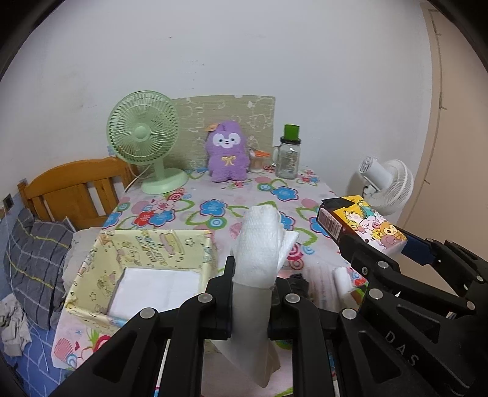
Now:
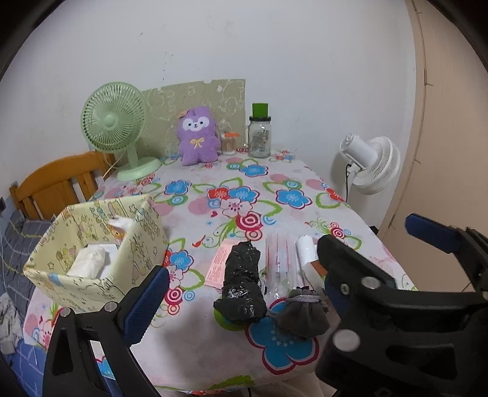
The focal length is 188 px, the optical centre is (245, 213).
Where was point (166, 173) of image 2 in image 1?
[196, 190]
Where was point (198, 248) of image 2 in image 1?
hidden
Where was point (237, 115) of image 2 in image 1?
[265, 132]
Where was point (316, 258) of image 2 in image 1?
[352, 288]
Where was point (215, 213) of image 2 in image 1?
hidden
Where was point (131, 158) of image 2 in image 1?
[157, 169]
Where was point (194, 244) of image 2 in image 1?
hidden
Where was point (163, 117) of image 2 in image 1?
[190, 129]
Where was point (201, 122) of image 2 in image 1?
[232, 139]
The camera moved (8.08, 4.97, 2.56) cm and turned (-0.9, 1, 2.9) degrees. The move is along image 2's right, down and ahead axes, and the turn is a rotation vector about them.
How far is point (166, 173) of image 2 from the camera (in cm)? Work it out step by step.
Same point in image 1: (196, 190)
Lens distortion: too large to triangulate
Depth: about 53.8 cm
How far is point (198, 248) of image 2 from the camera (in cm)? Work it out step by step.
Same point in image 1: hidden, so can't triangulate
Depth: about 29.0 cm
